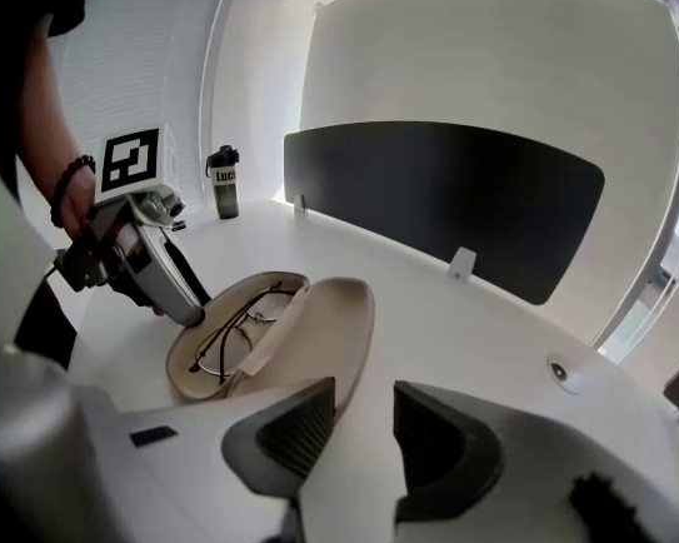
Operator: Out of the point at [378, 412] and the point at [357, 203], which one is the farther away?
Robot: point at [357, 203]
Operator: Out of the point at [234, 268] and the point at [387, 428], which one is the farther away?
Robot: point at [234, 268]
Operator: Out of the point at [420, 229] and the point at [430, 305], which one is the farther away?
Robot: point at [420, 229]
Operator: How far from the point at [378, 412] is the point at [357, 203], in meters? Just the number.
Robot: 0.416
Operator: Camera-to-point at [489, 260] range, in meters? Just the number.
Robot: 0.254
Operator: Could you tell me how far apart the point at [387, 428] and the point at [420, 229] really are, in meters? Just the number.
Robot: 0.324
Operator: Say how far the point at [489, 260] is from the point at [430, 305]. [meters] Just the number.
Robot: 0.139
